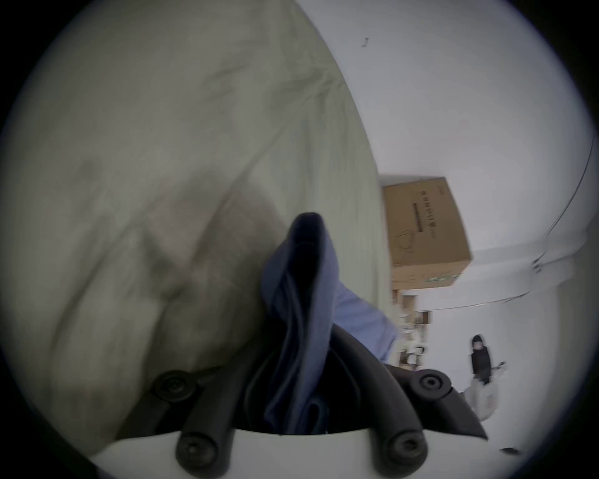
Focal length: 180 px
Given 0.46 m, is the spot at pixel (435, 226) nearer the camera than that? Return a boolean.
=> False
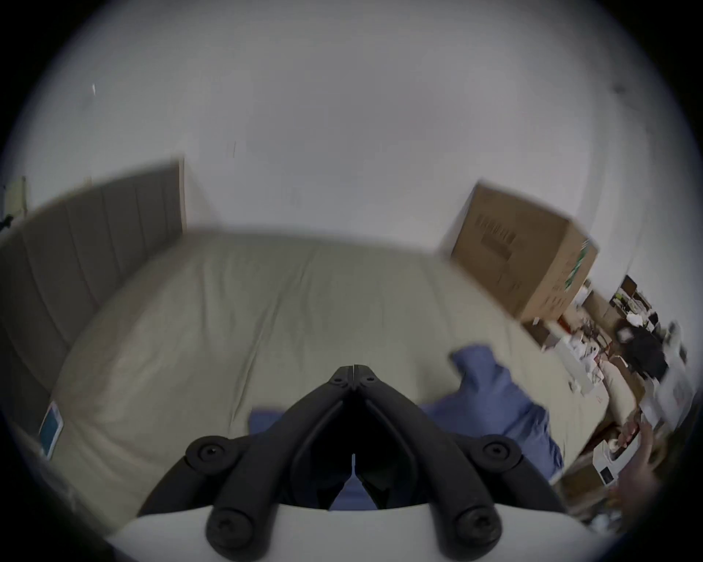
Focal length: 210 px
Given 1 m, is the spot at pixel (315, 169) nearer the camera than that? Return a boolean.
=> True
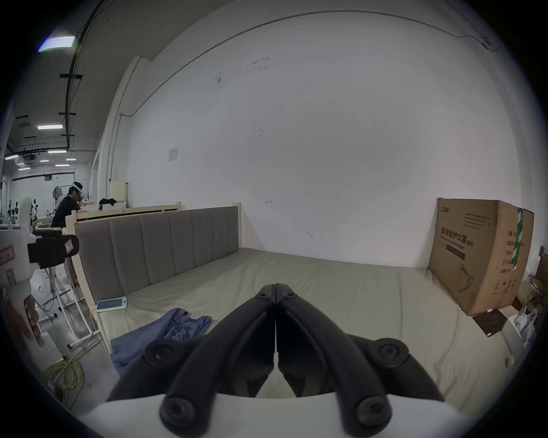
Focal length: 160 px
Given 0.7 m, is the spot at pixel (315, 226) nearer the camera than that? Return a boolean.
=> False
